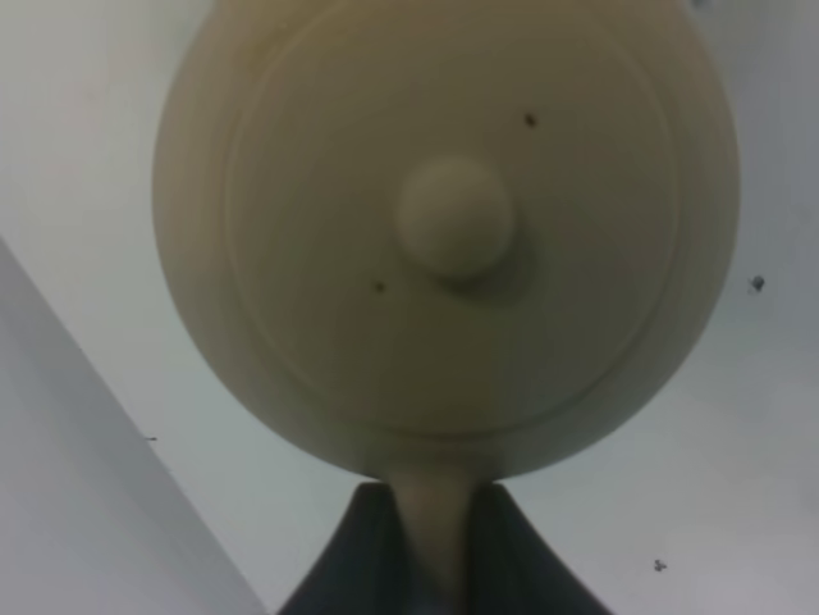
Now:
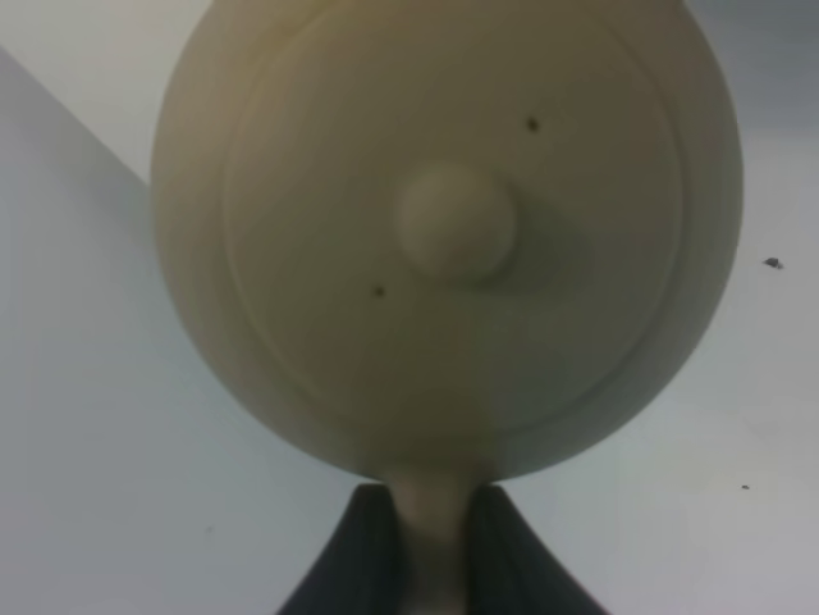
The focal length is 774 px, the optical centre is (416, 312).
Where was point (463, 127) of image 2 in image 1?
[370, 28]
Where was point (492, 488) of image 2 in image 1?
on the gripper
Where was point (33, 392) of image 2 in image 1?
out of view
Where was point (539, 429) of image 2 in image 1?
[373, 350]
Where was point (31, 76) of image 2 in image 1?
out of view
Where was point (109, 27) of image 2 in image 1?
out of view
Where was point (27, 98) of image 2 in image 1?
out of view
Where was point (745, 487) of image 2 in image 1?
hidden
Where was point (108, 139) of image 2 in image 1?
out of view
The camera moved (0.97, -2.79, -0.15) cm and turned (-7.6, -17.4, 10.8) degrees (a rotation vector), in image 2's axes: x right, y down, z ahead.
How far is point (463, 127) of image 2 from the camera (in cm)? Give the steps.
In image 1: (370, 28)
Lens distortion: small
Corrected for the turn = (370, 28) rotated by (7.6, 17.4, -10.8) degrees = (544, -110)
Shift in y = -110 - 127 = -237 px
Pixels from centre = -110 - 312 = -422 px
Depth = (focal length * move down - pixels from centre * move ahead) / shift = (774 * (-2.79) - (-422) * (-0.15)) / (-237) = (-2159.46 - 63.3) / (-237) = -2222.76 / (-237) = 9.4 cm
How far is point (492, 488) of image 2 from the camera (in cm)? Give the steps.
In image 1: it moves with the camera, so can't triangulate
Depth by eye: about 11.4 cm
